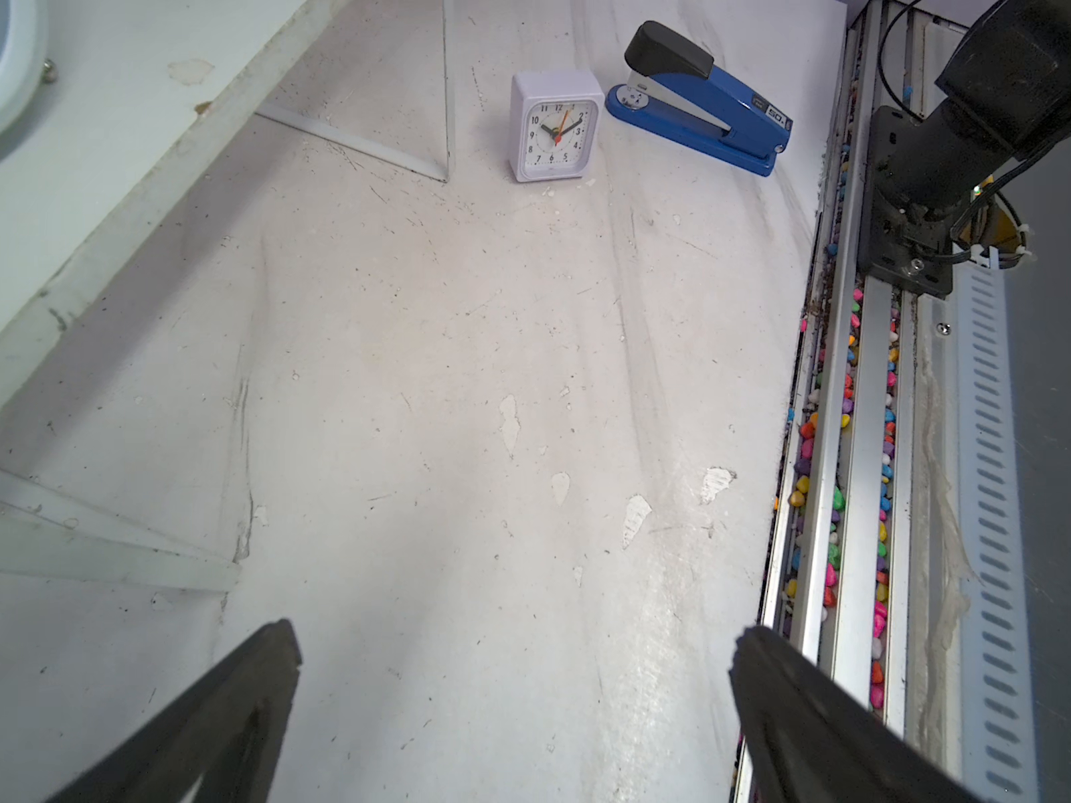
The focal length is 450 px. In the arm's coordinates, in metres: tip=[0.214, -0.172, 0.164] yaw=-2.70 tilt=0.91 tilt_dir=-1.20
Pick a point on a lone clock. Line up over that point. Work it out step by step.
Lone clock: pixel (557, 129)
Spot straight below the gripper: (496, 634)
Error right in the picture ≈ 0.037 m
Error up in the picture ≈ 0.303 m
Picture right, in the arm's axes = (cos(yaw), sin(yaw)) = (cos(-2.70), sin(-2.70)) = (-0.904, -0.427)
Picture up, in the arm's axes = (-sin(yaw), cos(yaw)) = (0.427, -0.904)
Move = error right × picture right + error up × picture up = 0.037 × (-0.904, -0.427) + 0.303 × (0.427, -0.904) = (0.096, -0.290) m
New position = tip + move = (0.214, -0.172) + (0.096, -0.290) = (0.310, -0.462) m
Distance to move = √(0.096² + (-0.290)²) = 0.305 m
Lined up already (within 0.02 m)? 0.305 ≥ 0.02, so no
